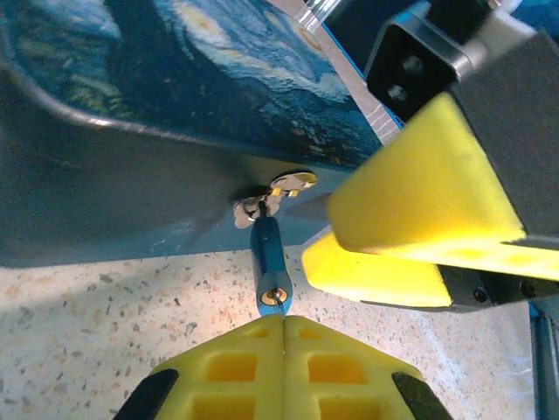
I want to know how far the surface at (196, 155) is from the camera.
~9.1 centimeters
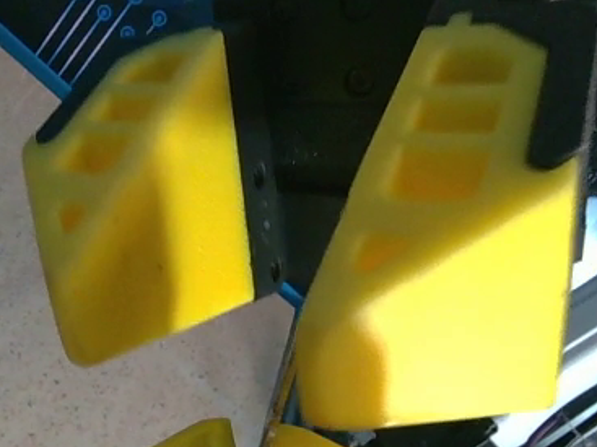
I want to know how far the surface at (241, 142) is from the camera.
~12.9 centimeters
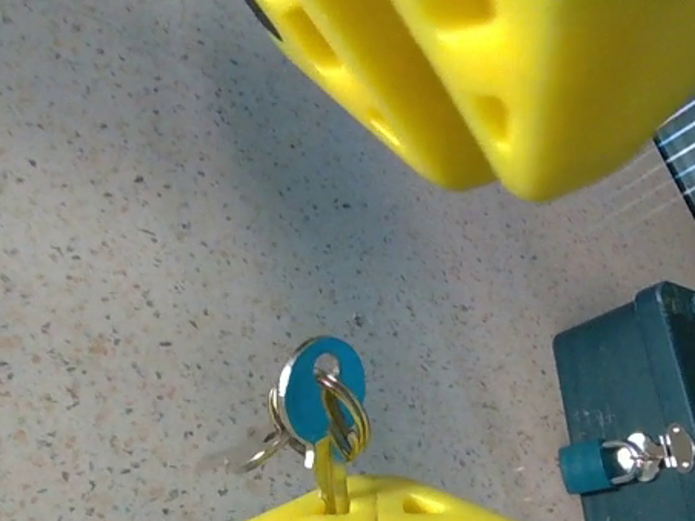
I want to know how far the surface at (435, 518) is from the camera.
~7.3 centimeters
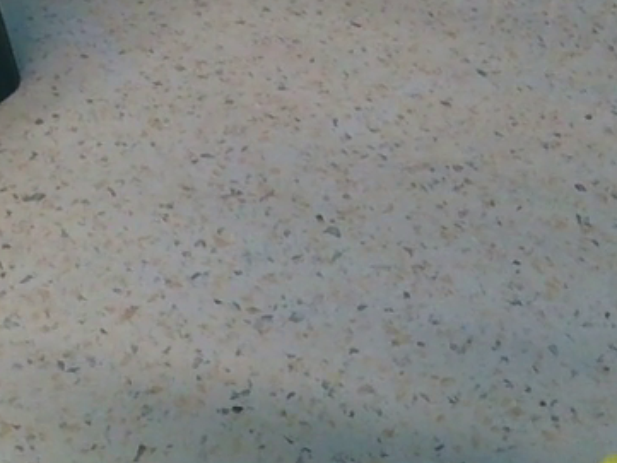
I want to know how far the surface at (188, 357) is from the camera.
~18.7 centimeters
